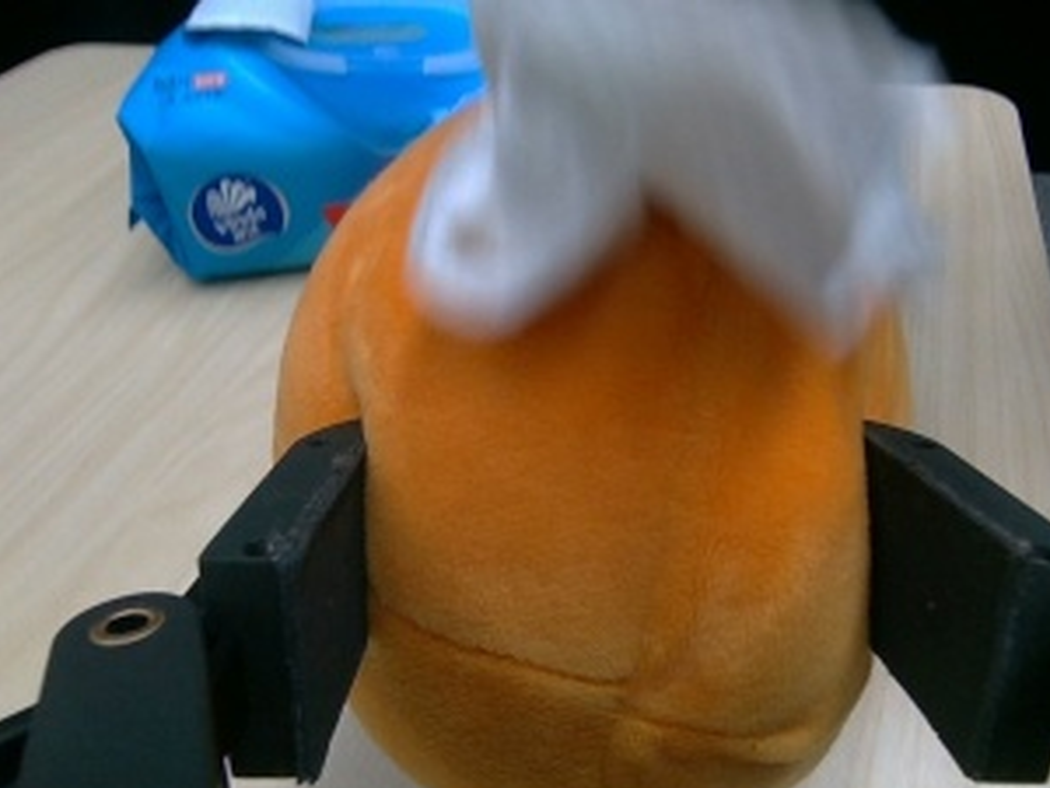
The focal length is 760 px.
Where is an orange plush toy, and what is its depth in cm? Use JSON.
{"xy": [610, 677], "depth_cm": 7.9}
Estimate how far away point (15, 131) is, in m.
0.43
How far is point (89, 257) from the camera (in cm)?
32.5
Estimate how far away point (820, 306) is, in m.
0.08
